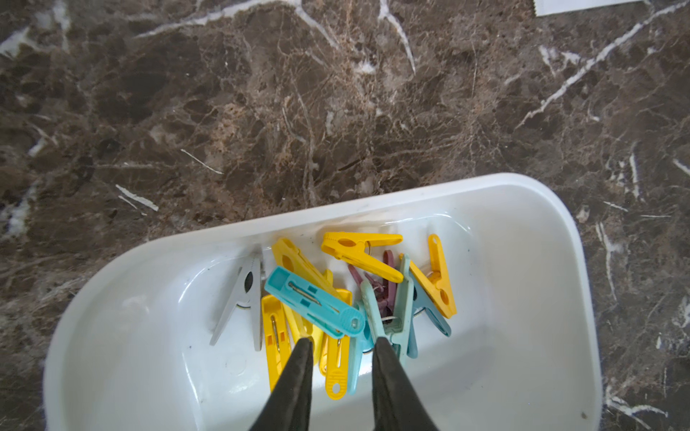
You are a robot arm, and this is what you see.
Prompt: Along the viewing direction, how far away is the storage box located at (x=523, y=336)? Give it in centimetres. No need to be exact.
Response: 17 centimetres from the camera.

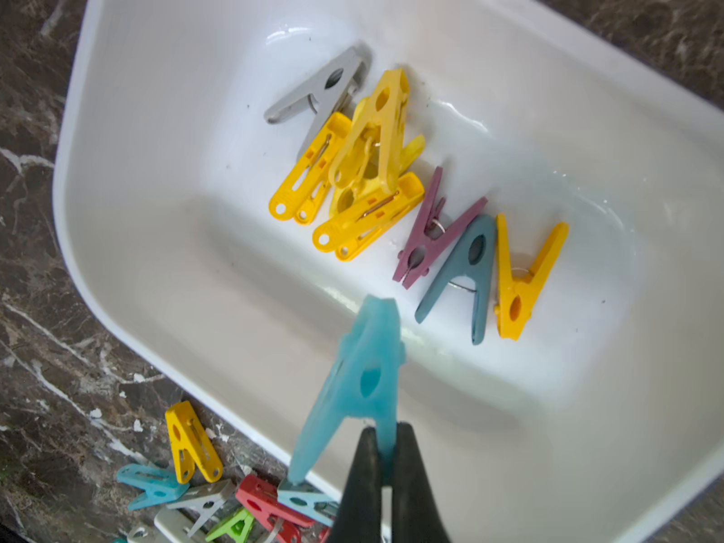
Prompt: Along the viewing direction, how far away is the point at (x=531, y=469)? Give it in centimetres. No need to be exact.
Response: 14 centimetres from the camera.

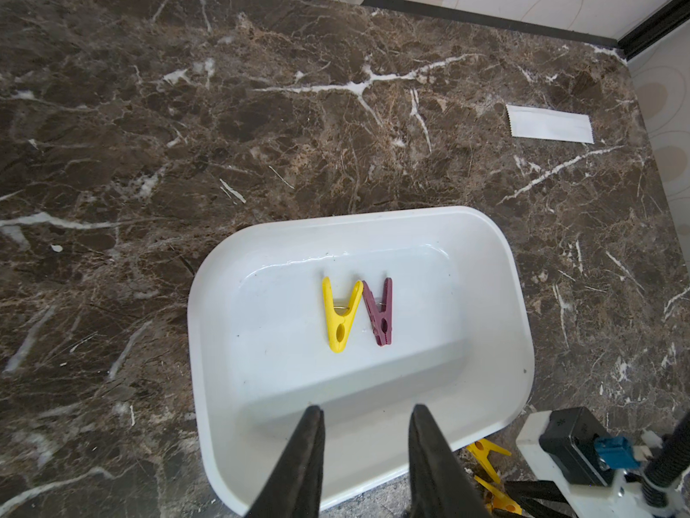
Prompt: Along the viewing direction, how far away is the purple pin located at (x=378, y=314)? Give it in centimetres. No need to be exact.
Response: 25 centimetres from the camera.

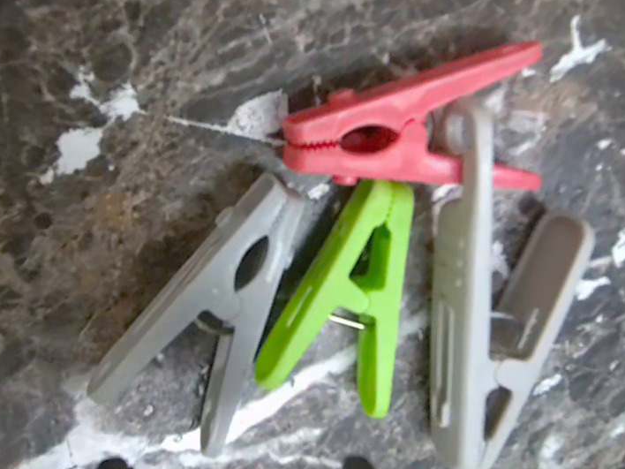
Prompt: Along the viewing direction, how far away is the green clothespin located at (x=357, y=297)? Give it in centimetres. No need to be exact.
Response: 13 centimetres from the camera.

